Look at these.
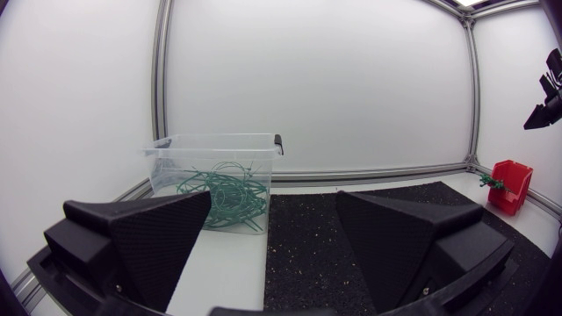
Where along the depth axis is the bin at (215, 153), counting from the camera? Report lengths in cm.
31.0 cm

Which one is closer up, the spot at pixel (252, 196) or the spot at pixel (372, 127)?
The spot at pixel (252, 196)

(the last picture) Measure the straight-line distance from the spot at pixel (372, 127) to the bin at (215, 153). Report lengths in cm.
52.8 cm

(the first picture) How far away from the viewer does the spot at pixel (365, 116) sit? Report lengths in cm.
60.4 cm

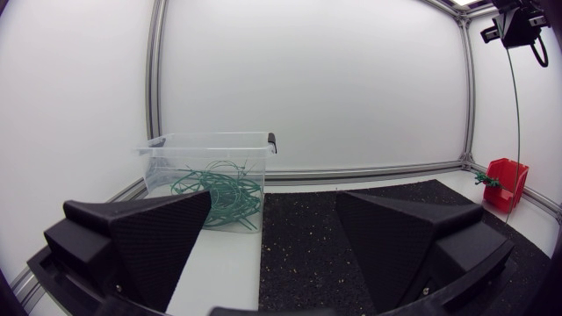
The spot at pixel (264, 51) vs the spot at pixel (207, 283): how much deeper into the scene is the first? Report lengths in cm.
34.1 cm

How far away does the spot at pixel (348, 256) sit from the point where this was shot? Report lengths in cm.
26.7 cm

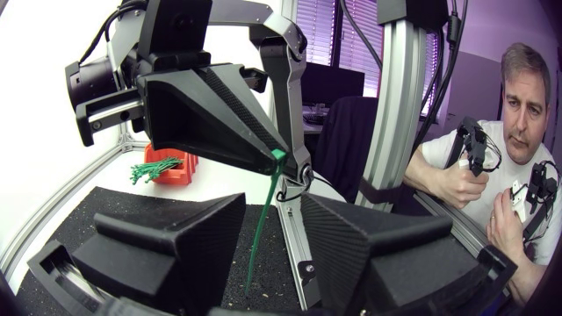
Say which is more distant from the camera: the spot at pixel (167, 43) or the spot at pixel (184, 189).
The spot at pixel (184, 189)

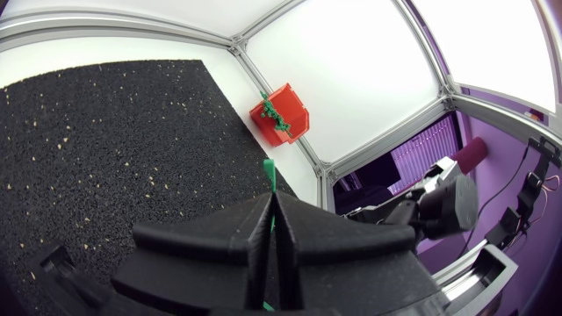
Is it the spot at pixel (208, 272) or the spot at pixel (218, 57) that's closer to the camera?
The spot at pixel (208, 272)

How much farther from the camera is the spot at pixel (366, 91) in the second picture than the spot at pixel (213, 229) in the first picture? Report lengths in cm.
22.8 cm

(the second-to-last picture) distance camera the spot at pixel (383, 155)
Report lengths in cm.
15.2 cm

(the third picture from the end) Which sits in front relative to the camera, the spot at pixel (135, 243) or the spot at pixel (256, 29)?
The spot at pixel (135, 243)

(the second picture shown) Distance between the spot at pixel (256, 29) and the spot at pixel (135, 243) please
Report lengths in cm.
63.4 cm

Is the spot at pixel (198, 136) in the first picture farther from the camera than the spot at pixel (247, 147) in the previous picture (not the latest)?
Yes

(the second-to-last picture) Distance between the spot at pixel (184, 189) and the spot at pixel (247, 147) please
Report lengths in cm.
54.7 cm

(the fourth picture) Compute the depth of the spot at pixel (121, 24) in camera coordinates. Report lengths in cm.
23.1 cm

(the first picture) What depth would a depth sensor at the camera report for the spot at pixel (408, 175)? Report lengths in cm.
60.1 cm

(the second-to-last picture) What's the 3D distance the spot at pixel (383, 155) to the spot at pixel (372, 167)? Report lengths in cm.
2.0 cm

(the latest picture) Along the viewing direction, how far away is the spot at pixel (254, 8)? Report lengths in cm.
61.0 cm

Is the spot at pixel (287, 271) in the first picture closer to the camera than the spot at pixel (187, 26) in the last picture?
Yes

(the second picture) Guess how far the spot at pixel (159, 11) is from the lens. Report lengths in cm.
49.6 cm

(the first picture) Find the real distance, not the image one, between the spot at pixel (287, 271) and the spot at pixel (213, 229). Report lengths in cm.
18.5 cm

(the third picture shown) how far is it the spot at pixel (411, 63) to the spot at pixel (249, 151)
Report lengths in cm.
14.1 cm

